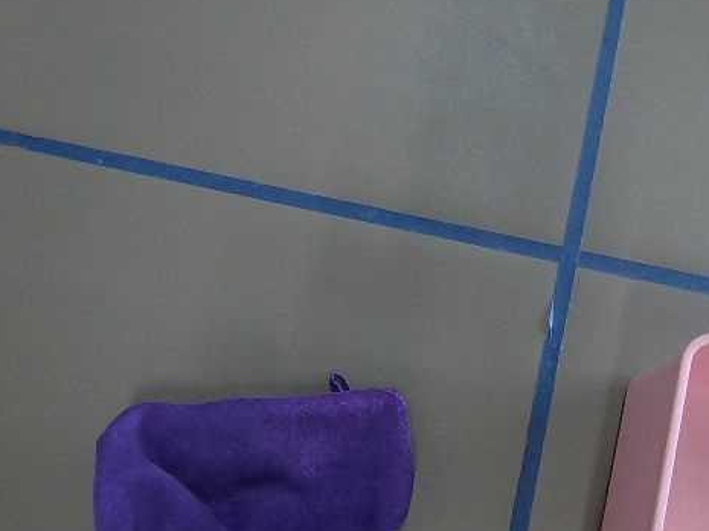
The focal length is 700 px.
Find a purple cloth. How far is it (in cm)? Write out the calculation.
Pixel: (249, 514)
Edges: (95, 518), (404, 518)
Apparent size = 404 - 95 = 309 px
Actual size ~ 15.9 cm
Distance = focal length * actual size / apparent size = 700 * 15.9 / 309 = 36.0 cm
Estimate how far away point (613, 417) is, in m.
0.396
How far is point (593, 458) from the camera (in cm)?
39.2
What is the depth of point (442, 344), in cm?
40.7
